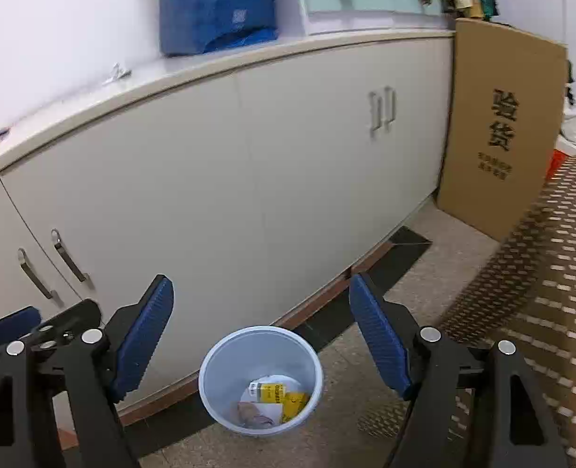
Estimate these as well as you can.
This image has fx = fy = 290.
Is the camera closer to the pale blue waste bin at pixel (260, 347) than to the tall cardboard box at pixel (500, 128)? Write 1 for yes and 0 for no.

1

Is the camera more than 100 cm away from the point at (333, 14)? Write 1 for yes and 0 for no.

0

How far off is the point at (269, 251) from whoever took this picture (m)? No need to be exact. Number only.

0.64

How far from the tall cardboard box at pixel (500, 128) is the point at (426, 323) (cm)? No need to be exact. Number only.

73

